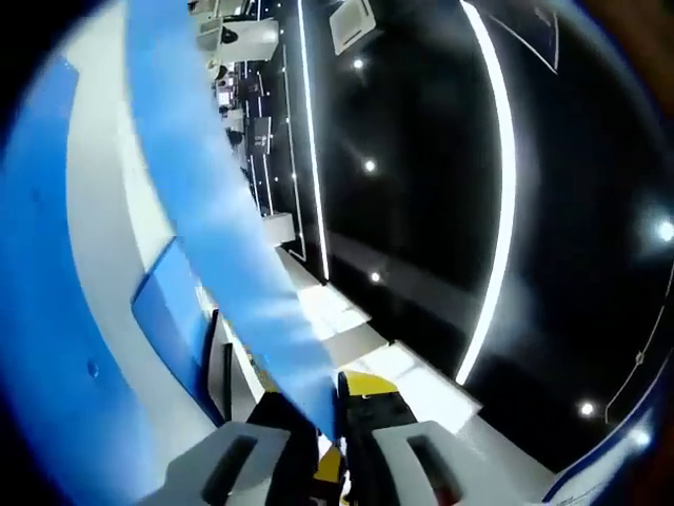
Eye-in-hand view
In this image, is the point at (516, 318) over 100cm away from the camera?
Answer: Yes.
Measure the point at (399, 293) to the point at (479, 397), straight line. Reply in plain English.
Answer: I'd say 191cm.
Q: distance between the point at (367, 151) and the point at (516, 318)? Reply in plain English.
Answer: About 279cm.
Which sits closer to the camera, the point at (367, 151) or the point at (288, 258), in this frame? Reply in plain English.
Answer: The point at (367, 151), by the look of it.
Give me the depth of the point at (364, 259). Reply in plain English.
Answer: The camera is 363cm from the point at (364, 259).
